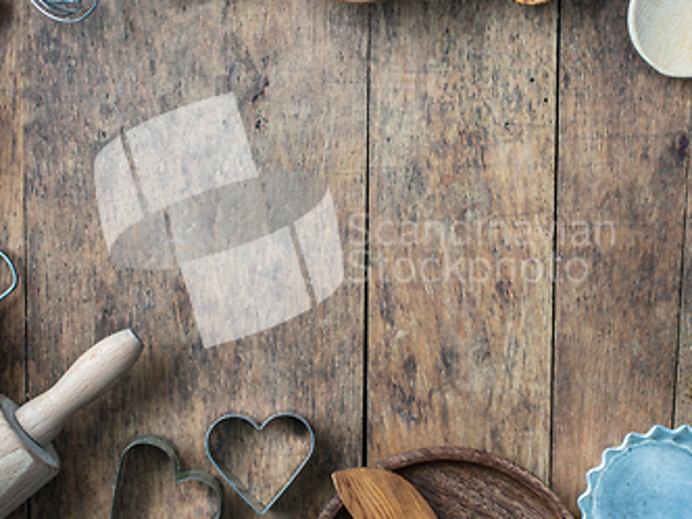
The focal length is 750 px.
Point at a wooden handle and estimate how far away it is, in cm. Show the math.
Position in the image: (80, 386)
Endpoints: (26, 432), (136, 338)
Span in the image = sqrt((136 - 26)^2 + (432 - 338)^2) = 145 px
Physical span: about 7.8 cm
Distance from the camera = focal length * physical span / span in the image = 750 * 7.8 / 145 = 40.3 cm
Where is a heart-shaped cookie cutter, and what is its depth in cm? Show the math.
Position in the image: (236, 480)
Endpoints: (234, 488), (297, 415)
Span in the image = sqrt((297 - 234)^2 + (488 - 415)^2) = 96 px
Physical span: about 5.4 cm
Distance from the camera = focal length * physical span / span in the image = 750 * 5.4 / 96 = 42.2 cm
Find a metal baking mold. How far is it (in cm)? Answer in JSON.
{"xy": [670, 505], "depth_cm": 42.8}
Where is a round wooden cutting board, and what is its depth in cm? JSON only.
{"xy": [465, 515], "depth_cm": 42.7}
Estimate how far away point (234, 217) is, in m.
0.44
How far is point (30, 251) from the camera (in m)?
0.44
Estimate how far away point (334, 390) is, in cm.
44.0
